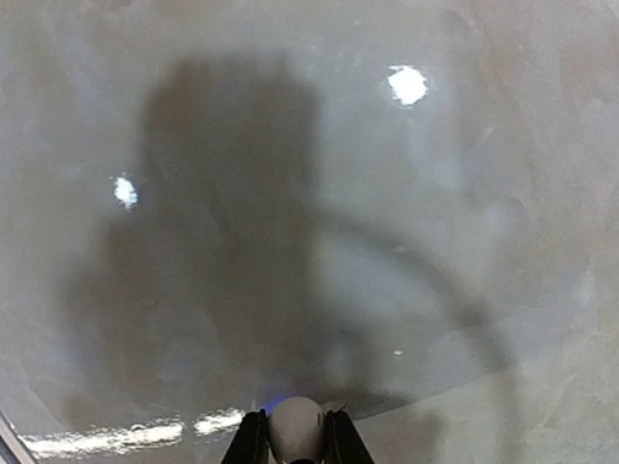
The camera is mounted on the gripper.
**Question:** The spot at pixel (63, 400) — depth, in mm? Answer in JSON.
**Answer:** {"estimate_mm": 104}

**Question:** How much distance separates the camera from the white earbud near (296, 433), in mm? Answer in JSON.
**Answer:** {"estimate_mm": 89}

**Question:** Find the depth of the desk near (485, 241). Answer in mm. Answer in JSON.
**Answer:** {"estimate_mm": 88}

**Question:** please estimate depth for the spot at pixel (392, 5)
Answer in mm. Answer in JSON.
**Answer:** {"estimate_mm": 75}

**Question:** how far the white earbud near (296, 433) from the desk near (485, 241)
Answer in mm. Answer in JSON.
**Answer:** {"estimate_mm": 61}

